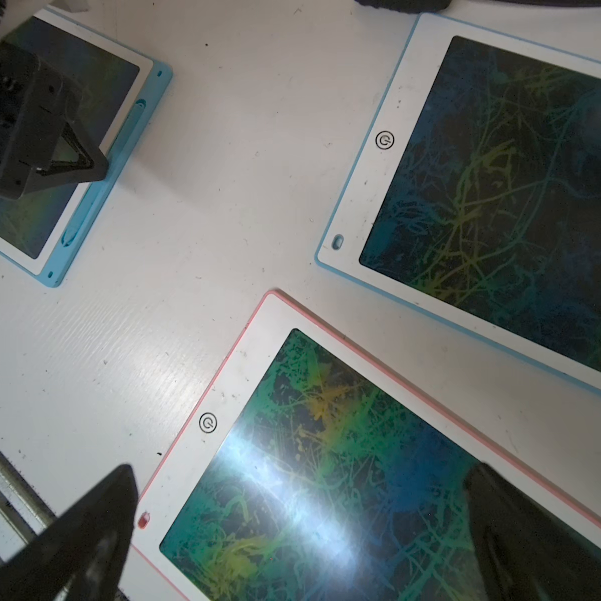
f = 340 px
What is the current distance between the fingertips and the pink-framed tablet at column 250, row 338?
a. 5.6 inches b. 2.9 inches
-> a. 5.6 inches
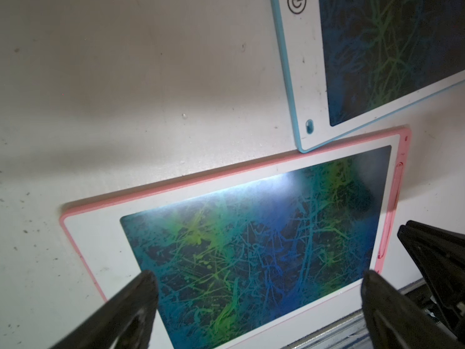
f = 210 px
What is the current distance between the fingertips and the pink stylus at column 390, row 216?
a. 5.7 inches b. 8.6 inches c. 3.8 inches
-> b. 8.6 inches
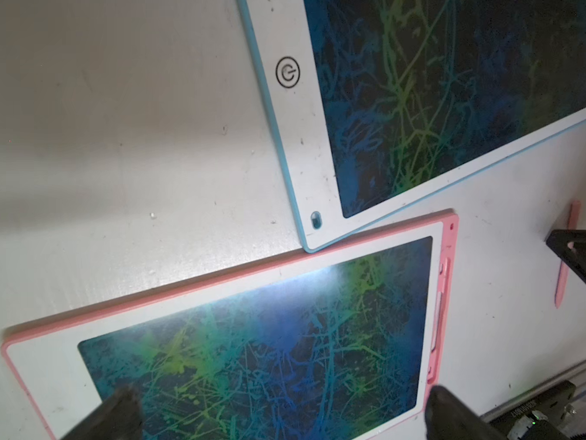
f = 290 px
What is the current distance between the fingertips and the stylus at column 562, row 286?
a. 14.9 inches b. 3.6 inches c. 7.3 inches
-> a. 14.9 inches
